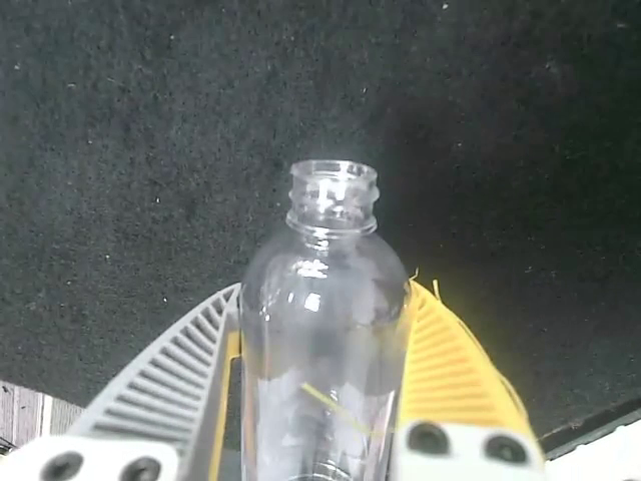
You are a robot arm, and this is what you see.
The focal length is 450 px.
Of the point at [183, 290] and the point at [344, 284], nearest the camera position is the point at [344, 284].
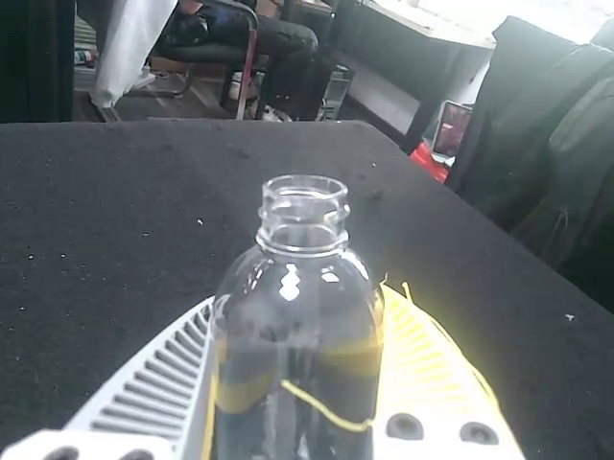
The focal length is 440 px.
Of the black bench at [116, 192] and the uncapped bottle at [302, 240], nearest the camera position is the uncapped bottle.
